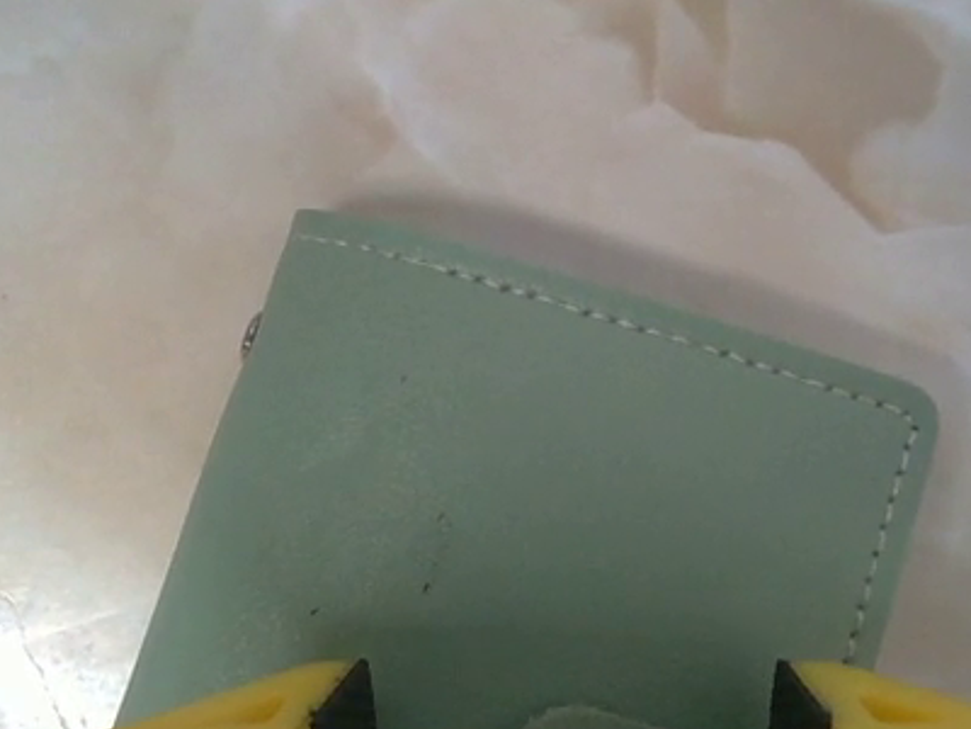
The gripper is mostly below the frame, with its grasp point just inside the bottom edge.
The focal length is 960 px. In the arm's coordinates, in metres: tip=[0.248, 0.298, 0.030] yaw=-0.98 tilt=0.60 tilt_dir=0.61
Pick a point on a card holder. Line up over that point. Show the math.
Card holder: pixel (544, 509)
Going straight down, the gripper lands at: (575, 696)
Gap right in the image ≈ -0.003 m
Gap up in the image ≈ 0.020 m
Image right, in the arm's axes = (cos(yaw), sin(yaw)) = (cos(-0.98), sin(-0.98)) = (0.557, -0.830)
Image up, in the arm's axes = (-sin(yaw), cos(yaw)) = (0.830, 0.557)
Move = gap right * image right + gap up * image up = -0.003 * (0.557, -0.830) + 0.020 * (0.830, 0.557) = (0.015, 0.014) m
Goal = tip + move = (0.248, 0.298) + (0.015, 0.014) = (0.263, 0.312) m
Distance to move = sqrt(0.015^2 + 0.014^2) = 0.021 m
Lined up to begin with (within 0.02 m)? 0.021 >= 0.02, so no
